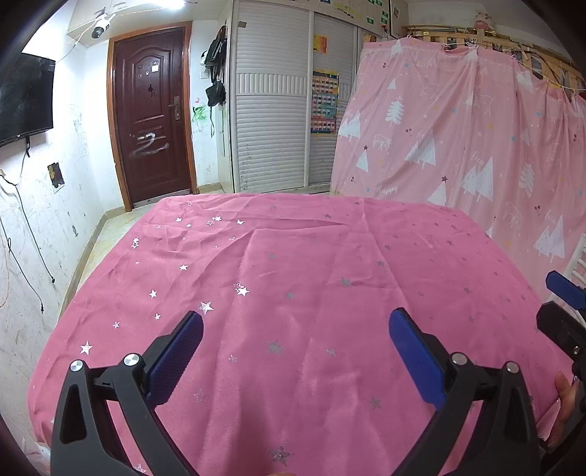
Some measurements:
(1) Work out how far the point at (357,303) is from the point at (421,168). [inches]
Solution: Approximately 48.5 inches.
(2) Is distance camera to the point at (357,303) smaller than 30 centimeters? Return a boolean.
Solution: True
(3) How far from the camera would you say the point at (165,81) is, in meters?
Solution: Approximately 1.518 meters.
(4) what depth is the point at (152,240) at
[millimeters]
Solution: Approximately 241 millimeters.
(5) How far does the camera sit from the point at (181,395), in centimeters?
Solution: Approximately 10.4 centimeters.
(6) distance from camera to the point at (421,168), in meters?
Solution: Approximately 1.078 meters.
